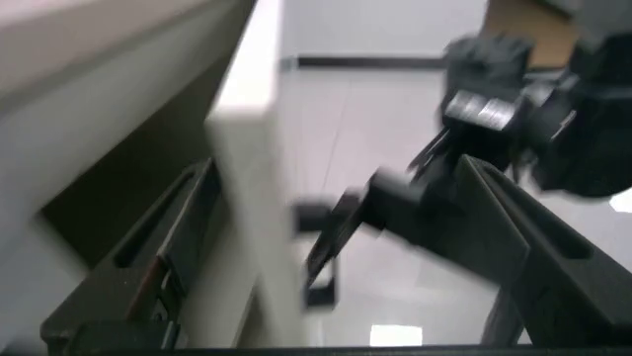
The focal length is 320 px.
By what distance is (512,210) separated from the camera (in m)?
0.090
